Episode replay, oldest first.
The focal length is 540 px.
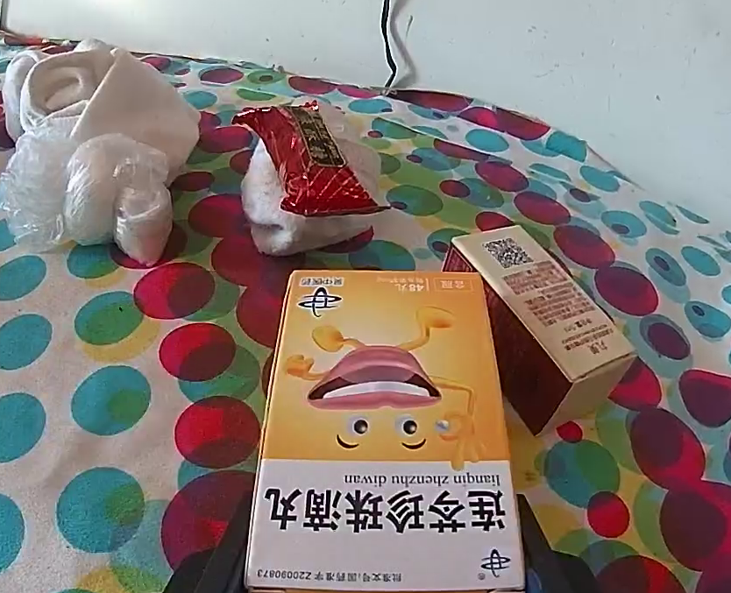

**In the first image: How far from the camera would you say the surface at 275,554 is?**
Close to 8.8 cm.

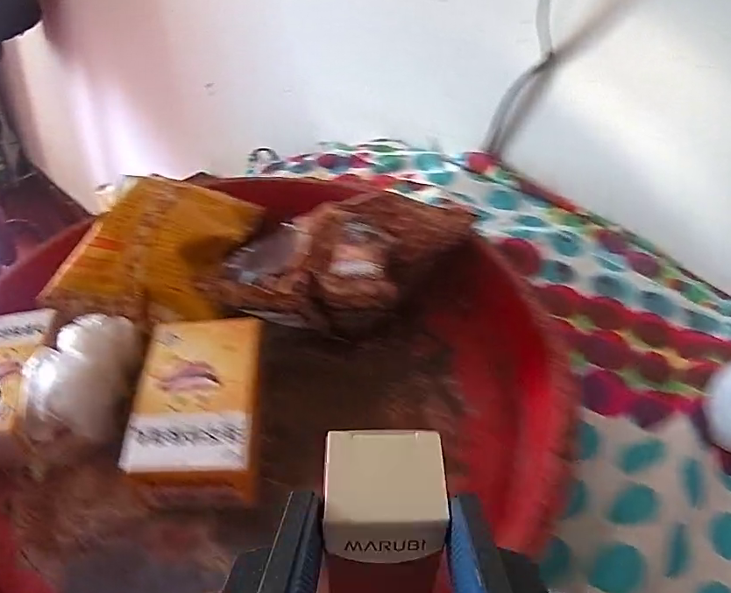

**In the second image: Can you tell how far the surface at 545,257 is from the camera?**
34.6 cm, roughly.

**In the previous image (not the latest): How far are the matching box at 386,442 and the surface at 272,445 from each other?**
I'd say 2.3 cm.

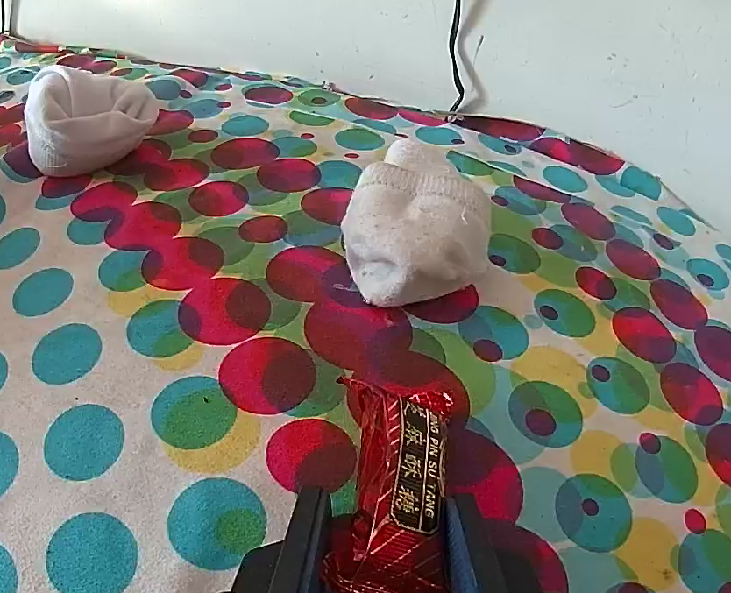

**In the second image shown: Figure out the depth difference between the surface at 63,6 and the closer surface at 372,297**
The gap is 73.9 cm.

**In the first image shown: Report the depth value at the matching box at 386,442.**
Around 10.5 cm.

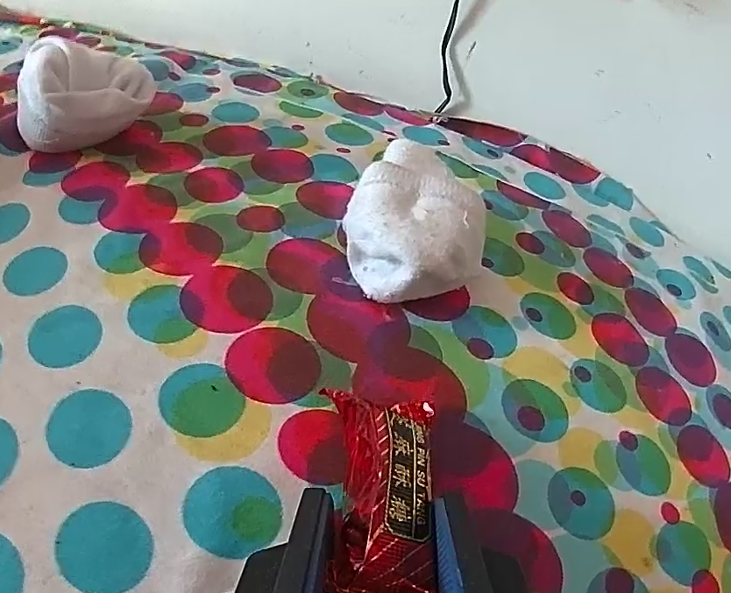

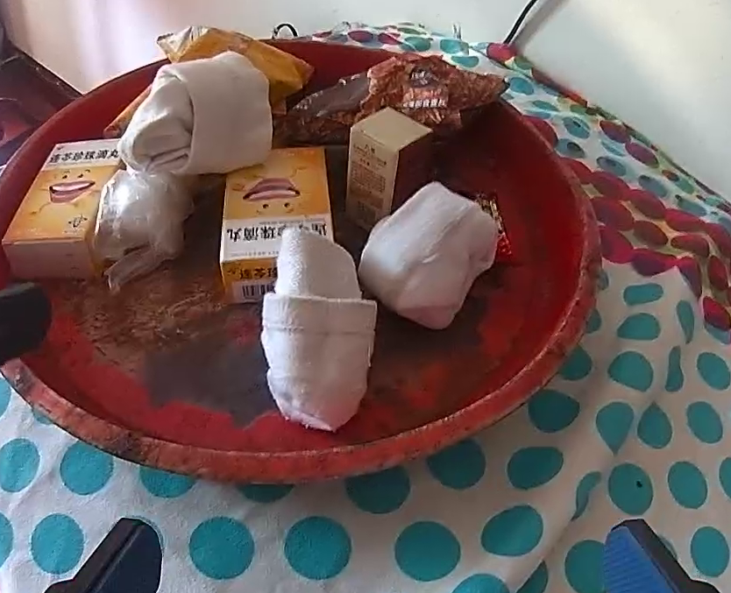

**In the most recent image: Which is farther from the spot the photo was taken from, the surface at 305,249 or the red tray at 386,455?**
Probably the surface at 305,249.

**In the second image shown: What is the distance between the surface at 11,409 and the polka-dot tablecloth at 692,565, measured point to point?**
Around 31.4 cm.

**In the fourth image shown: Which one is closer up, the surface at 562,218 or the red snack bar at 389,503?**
Closer: the red snack bar at 389,503

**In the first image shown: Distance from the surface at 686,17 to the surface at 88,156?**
They're about 29.0 cm apart.

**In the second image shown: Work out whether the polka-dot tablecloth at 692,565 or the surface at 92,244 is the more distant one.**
The surface at 92,244, by depth.

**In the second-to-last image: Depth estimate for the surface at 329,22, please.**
The depth is 29.2 cm.

